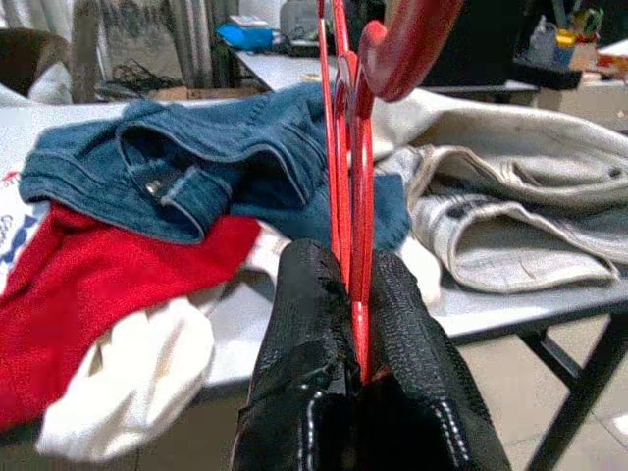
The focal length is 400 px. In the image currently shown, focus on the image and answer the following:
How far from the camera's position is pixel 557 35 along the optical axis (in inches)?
39.21

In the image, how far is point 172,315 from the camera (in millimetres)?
220

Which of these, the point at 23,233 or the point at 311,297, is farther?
the point at 23,233

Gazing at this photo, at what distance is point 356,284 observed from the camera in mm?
76

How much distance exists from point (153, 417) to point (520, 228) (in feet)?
0.974

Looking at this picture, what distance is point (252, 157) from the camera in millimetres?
261

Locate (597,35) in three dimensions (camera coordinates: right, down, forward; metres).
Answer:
(0.738, -0.517, 1.031)

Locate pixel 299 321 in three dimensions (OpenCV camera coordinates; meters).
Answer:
(-0.002, 0.014, 0.063)

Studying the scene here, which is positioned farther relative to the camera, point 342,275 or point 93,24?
point 93,24

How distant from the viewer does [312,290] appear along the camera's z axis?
6.8 cm

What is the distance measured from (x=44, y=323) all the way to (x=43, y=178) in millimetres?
103

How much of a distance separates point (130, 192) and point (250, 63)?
104.8 centimetres

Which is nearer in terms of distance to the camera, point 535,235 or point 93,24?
point 535,235

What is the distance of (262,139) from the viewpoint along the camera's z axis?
0.255 meters

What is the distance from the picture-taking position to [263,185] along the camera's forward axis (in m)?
0.284

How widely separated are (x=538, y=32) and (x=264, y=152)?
3.593ft

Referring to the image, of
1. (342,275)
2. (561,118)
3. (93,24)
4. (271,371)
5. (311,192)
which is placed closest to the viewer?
(271,371)

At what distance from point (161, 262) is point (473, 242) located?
0.786 ft

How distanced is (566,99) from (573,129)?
0.833 meters

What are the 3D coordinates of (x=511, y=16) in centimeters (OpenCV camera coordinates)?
(45.9, -50.6, 91.5)

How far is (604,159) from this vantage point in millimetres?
355

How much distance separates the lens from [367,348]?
68 millimetres

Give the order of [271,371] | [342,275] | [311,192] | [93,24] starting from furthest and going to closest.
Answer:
[93,24]
[311,192]
[342,275]
[271,371]
